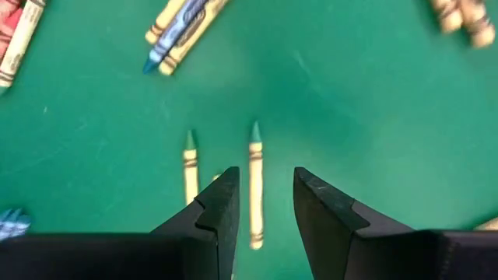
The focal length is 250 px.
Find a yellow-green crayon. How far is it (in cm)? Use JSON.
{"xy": [257, 144], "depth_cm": 16.8}
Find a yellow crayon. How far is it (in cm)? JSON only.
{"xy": [205, 18], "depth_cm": 15.1}
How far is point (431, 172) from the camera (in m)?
0.158
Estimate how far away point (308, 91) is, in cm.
15.8
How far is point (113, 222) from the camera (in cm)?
20.1
